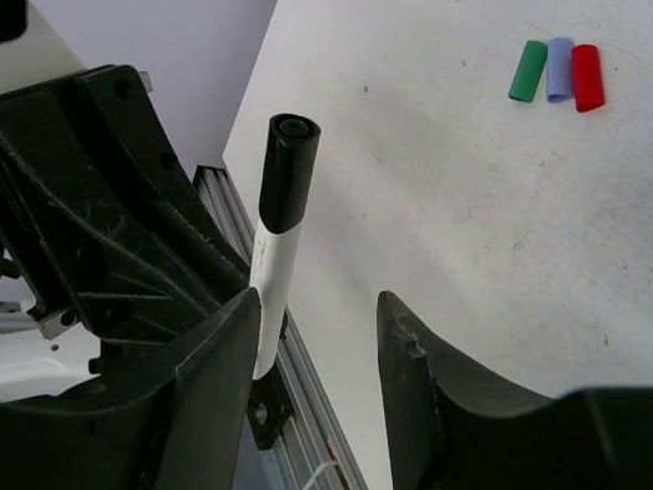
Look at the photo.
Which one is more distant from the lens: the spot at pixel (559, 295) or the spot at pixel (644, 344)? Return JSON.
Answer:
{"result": "spot at pixel (559, 295)"}
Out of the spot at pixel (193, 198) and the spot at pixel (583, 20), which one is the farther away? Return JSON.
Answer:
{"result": "spot at pixel (583, 20)"}
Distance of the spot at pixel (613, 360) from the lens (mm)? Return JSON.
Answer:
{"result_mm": 212}
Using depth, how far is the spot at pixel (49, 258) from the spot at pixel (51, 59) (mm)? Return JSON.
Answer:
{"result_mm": 78}
